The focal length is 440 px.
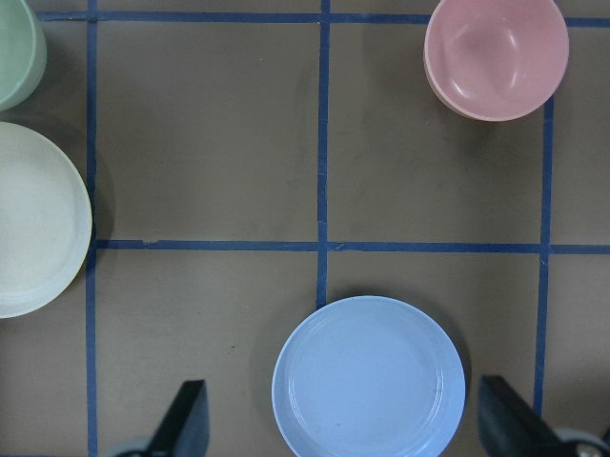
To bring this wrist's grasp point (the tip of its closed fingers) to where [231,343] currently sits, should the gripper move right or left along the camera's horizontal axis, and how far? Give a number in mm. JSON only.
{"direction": "left", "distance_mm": 94}

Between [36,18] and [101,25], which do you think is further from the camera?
[101,25]

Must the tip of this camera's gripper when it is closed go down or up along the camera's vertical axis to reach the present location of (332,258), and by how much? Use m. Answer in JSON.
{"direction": "up", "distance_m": 0.026}

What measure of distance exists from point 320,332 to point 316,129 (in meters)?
0.21

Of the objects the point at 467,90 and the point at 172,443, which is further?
the point at 467,90

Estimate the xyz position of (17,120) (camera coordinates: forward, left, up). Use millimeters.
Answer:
(465, 305, 114)

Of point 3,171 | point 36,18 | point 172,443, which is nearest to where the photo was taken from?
point 172,443

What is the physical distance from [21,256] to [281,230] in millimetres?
275

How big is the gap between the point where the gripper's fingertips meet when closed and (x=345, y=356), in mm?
326

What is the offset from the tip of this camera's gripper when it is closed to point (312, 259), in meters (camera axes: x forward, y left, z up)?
(0.314, 0.006, 0.025)

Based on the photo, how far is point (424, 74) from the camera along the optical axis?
466 millimetres

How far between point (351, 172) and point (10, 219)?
0.36 m

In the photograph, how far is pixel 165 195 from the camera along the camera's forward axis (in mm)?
470

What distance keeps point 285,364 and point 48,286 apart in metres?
0.26

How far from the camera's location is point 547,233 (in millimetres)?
474

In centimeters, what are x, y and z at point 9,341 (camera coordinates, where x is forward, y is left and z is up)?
(47.7, 32.2, -12.2)

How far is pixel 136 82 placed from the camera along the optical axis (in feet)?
1.52

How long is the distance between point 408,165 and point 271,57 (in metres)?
0.18

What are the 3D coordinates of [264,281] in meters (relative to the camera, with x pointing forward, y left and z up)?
(0.475, 0.046, -0.057)

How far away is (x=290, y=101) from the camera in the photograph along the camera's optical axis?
1.531 feet

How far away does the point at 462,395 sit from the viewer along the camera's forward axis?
1.500ft

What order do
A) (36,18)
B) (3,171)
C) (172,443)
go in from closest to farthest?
1. (172,443)
2. (36,18)
3. (3,171)

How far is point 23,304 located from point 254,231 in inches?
9.77

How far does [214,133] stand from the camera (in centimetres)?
46.8

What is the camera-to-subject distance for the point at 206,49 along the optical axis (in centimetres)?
46.4

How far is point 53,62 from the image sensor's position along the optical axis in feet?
1.52

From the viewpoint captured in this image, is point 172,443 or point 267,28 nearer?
point 172,443
